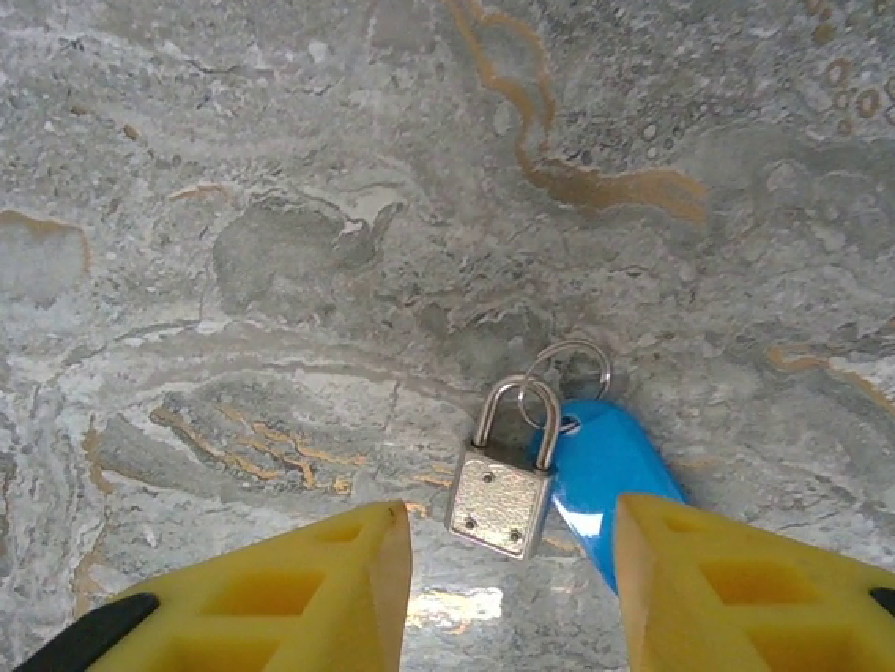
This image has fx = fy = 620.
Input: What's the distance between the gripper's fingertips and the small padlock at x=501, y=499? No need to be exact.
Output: My estimate: 0.02 meters.
